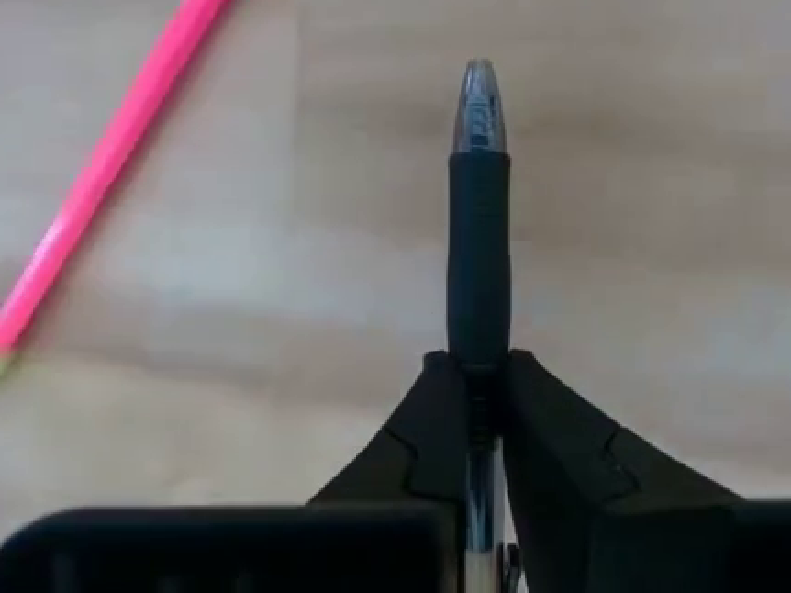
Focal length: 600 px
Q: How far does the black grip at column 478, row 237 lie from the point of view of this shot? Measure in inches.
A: Estimated at 3.8 inches.
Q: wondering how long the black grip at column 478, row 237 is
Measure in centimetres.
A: I'd put the black grip at column 478, row 237 at 3.5 centimetres.
